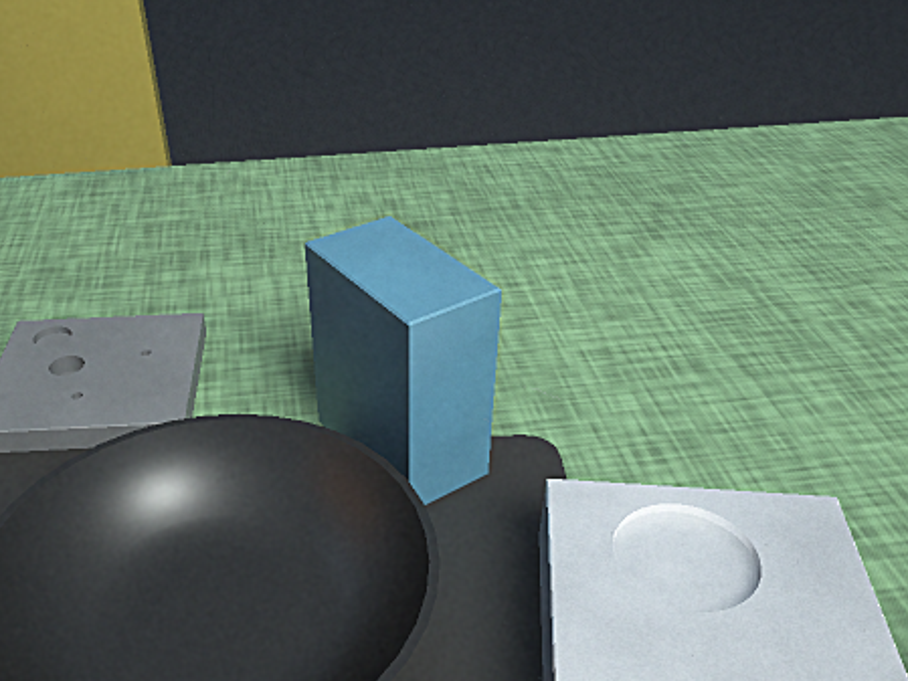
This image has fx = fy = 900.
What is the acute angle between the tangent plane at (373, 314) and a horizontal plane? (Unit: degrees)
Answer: 90
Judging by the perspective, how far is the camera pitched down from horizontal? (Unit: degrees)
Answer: 34
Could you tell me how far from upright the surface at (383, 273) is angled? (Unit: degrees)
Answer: 90
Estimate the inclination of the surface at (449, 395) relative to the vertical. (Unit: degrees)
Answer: 0
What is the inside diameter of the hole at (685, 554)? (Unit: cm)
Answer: 4
